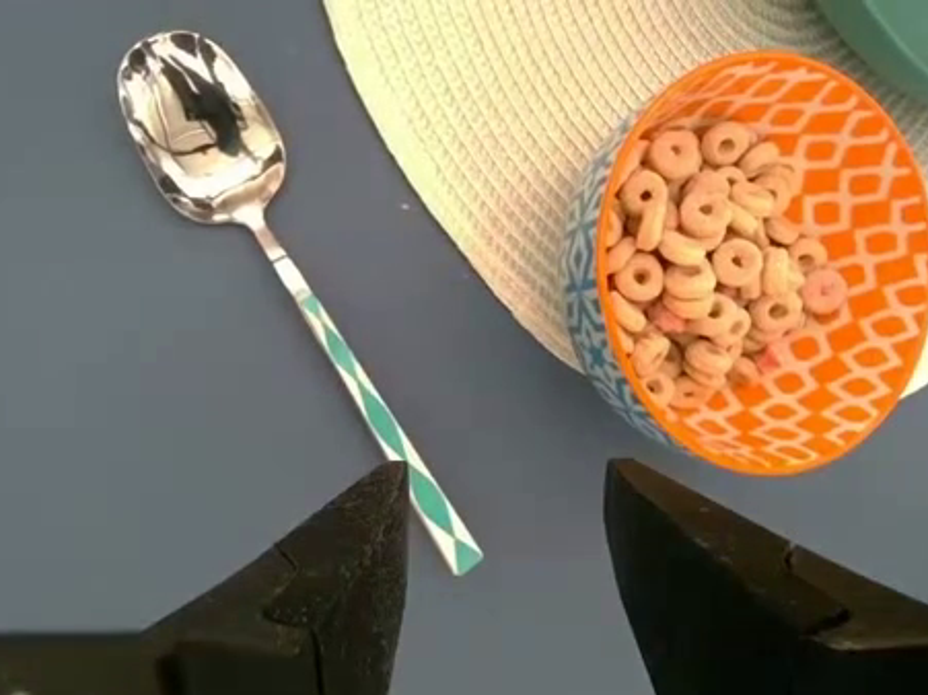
You point straight at the spoon after moving 7.7 cm left and 5.5 cm up.
The forward offset of the spoon from the gripper's fingertips along the gripper's axis is 10.1 cm.
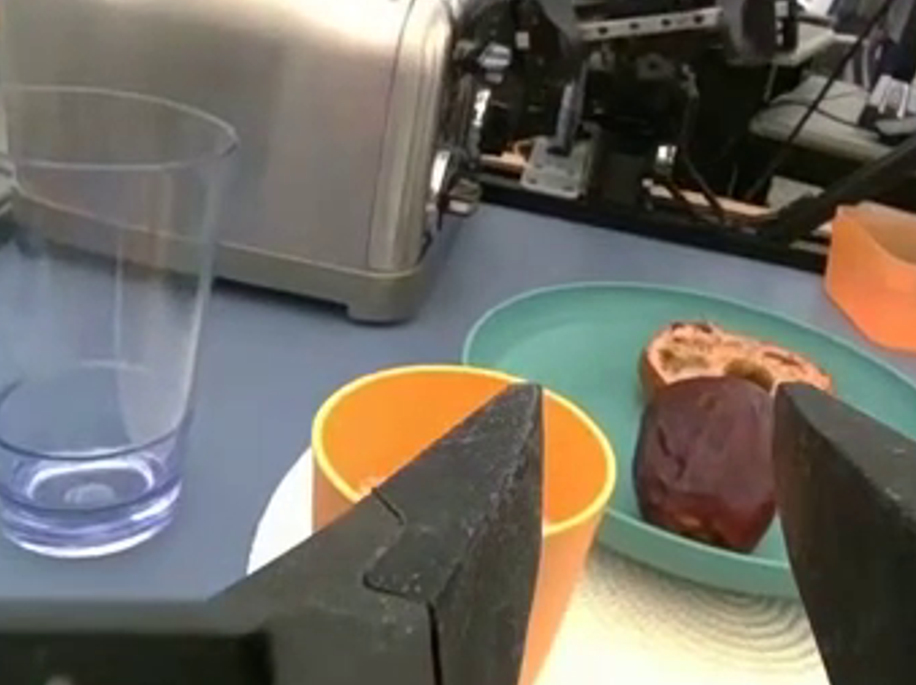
You point straight at the dark red fruit after moving 3.6 cm right and 12.4 cm down.
The forward offset of the dark red fruit from the gripper's fingertips along the gripper's axis is 20.2 cm.
